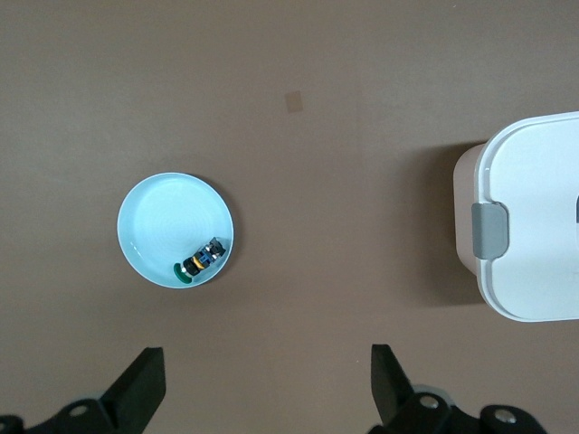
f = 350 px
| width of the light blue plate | 18.7 cm |
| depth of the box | 38.6 cm |
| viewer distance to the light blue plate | 56.1 cm |
